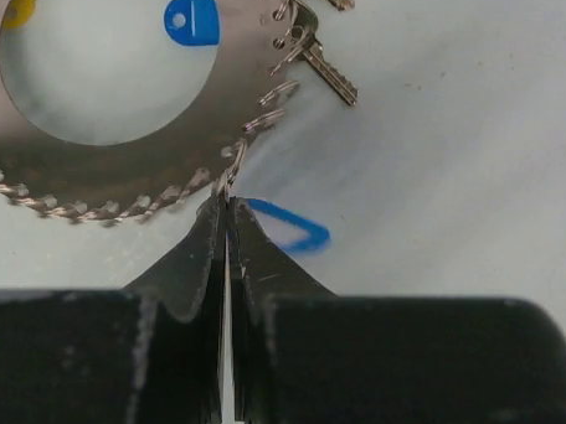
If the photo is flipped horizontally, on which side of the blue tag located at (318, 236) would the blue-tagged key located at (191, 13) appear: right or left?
right
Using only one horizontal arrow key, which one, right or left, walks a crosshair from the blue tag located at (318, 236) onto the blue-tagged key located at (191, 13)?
left
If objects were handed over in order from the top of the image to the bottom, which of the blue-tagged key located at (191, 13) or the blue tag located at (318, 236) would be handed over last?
the blue tag
